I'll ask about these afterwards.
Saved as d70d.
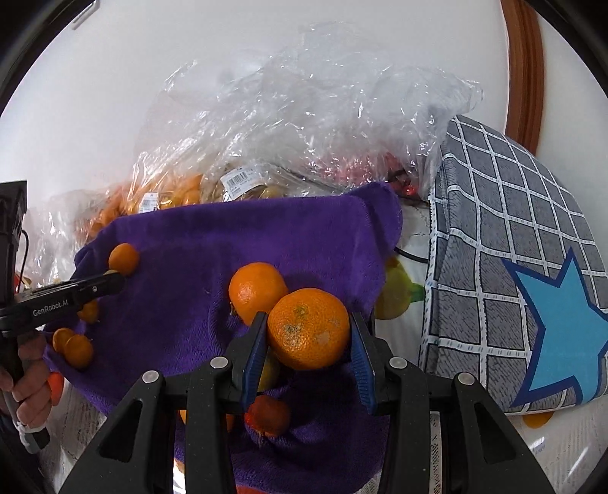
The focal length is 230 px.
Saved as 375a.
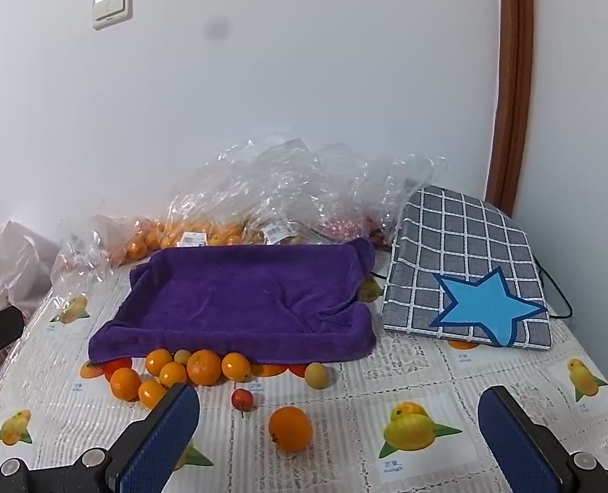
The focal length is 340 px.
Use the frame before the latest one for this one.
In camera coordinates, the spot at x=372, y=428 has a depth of 9.7 centimeters.
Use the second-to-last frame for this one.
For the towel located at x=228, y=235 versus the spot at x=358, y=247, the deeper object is the towel located at x=228, y=235.
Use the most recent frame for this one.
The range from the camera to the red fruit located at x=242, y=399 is 31.8 centimeters.
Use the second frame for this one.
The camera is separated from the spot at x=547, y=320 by 36.3 centimeters.
